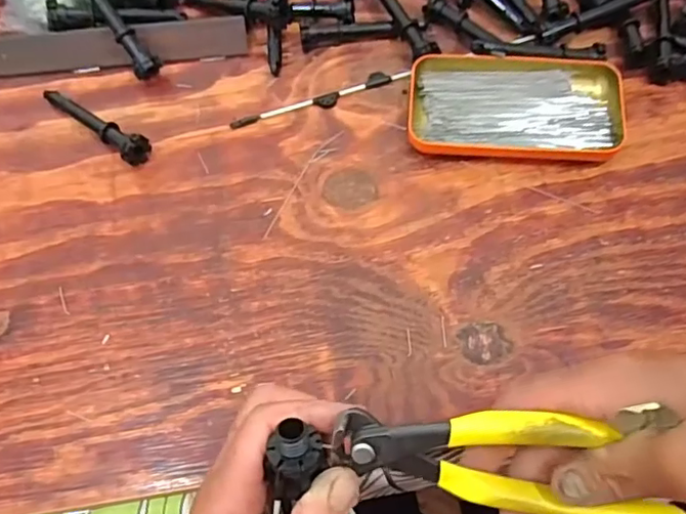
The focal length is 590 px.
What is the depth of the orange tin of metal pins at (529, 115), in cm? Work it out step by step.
Endpoints: (408, 102), (625, 113)
Real size ≈ 15.0 cm
Size in pixels = √((625 − 408)² + (113 − 102)²) = 217 px
Depth = focal length × real size ÷ size in pixels = 590 × 15.0 ÷ 217 = 40.8 cm
